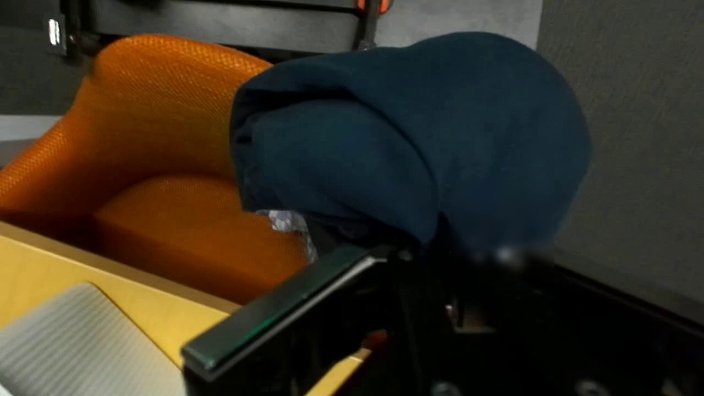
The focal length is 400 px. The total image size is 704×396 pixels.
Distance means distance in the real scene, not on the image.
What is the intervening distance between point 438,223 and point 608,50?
54.92 inches

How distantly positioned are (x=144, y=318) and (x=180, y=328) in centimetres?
3.9

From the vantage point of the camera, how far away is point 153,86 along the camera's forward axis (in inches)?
14.88

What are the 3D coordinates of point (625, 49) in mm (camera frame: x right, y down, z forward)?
(835, -460, 1237)

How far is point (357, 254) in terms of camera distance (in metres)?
0.125

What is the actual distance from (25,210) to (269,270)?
378 mm

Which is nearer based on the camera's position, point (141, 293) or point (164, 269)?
point (141, 293)

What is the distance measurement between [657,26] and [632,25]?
0.273 ft

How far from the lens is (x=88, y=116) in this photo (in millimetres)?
436

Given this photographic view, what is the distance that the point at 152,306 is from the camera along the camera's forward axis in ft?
1.402

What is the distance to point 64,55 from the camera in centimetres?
33.8

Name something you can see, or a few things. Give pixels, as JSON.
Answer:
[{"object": "garment", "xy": [412, 138]}]

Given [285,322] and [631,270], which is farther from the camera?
[631,270]

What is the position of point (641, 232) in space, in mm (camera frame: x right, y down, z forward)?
(959, 109, 1338)

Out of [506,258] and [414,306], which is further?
[506,258]

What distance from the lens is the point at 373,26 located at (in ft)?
1.193

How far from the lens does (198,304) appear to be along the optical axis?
0.433 meters

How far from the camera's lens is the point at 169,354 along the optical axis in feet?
1.441
